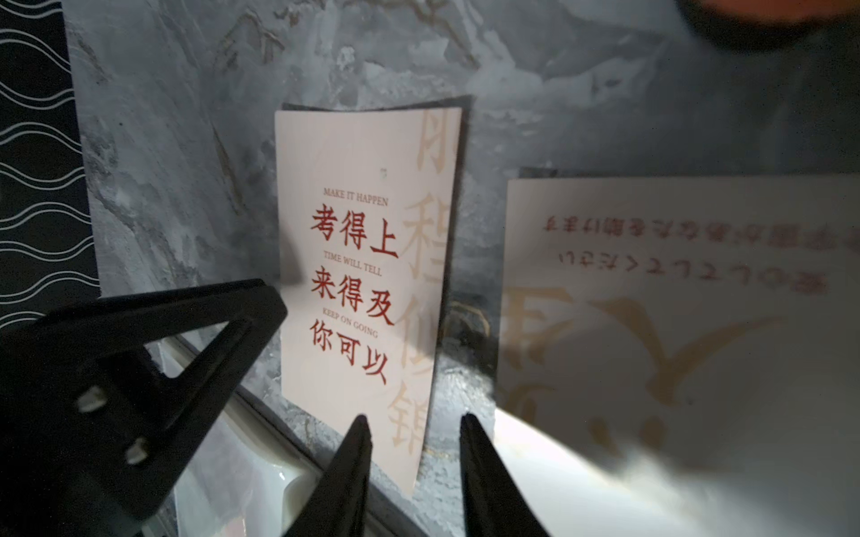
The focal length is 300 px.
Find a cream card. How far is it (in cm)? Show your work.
Position in the image: (365, 166)
Opposite edges: (368, 112), (373, 461)
Apparent size = sqrt((373 - 368)**2 + (461 - 112)**2) = 349 px
True size ~ 14.5 cm
Distance from the camera = focal length * true size / apparent size = 300 * 14.5 / 349 = 12.5 cm
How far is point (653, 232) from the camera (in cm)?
7.5
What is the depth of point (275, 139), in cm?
14.7
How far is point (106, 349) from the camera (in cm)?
9.2
